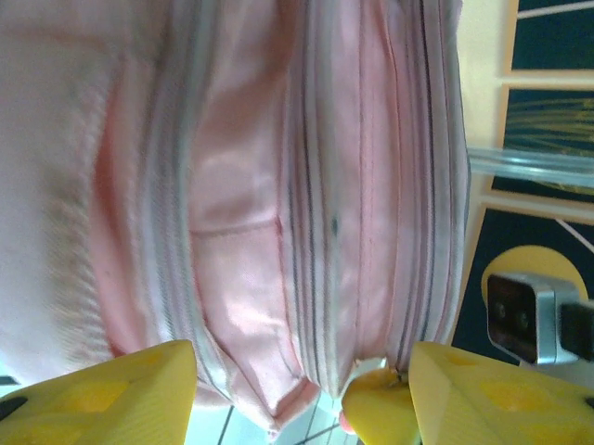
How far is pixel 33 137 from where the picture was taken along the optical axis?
8.8 cm

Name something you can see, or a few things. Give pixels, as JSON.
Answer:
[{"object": "bag", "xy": [241, 213]}]

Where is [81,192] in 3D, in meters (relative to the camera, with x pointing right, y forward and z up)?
(-0.053, 0.090, 0.008)

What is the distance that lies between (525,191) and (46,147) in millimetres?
881

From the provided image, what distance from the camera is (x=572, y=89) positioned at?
55.8 centimetres

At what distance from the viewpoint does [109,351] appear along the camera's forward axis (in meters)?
0.100

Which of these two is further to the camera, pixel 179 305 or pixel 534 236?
pixel 534 236

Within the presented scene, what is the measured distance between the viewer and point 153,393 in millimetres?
66

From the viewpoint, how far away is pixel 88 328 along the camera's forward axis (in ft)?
0.318

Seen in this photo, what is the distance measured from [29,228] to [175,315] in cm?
4.3

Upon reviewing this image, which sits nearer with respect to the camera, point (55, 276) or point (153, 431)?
point (153, 431)

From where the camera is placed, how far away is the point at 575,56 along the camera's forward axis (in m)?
0.500

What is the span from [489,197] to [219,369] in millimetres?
811

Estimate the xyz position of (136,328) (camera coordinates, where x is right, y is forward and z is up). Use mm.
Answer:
(-46, 105, -30)

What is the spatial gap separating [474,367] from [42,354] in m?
0.108

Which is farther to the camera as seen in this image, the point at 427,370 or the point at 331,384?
the point at 331,384

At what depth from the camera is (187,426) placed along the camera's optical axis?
0.086m

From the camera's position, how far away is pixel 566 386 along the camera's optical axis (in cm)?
6.9
